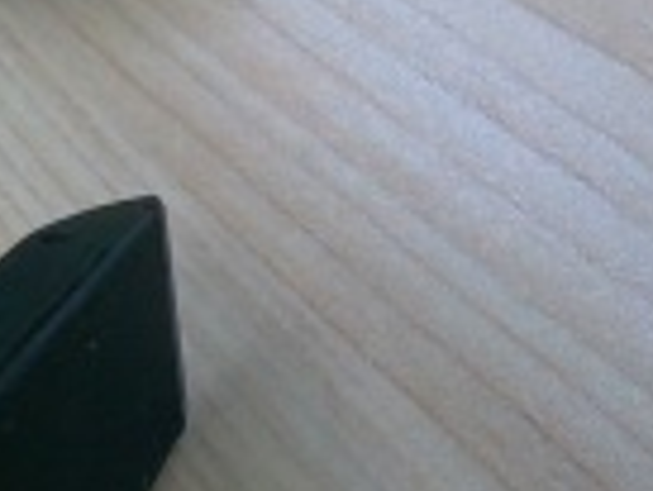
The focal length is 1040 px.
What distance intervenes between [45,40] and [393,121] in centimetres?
4.3

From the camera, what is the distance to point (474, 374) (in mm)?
103

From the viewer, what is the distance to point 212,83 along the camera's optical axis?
0.122 m

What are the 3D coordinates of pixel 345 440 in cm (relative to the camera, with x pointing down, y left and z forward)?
(1.9, -0.2, 10.3)

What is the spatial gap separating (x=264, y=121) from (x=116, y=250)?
0.151 ft

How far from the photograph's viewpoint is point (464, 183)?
0.368 ft

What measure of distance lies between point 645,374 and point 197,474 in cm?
4.4

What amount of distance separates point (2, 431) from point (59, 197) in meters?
0.060

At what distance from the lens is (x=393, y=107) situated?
0.117m

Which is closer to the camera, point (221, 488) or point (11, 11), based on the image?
point (221, 488)

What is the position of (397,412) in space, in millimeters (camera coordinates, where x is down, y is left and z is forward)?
(16, -7, 103)

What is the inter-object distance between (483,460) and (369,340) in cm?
1.7

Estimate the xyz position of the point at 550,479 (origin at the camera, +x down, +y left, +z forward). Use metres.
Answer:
(0.022, -0.021, 0.098)

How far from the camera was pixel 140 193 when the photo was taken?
4.63 inches

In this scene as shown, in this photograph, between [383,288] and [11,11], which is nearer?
[383,288]

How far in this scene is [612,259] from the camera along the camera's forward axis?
10.6 cm

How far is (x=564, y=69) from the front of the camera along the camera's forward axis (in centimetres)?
11.6

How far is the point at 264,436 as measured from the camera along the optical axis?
104mm

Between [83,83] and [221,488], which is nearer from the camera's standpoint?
[221,488]

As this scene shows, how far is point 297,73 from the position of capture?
0.121m
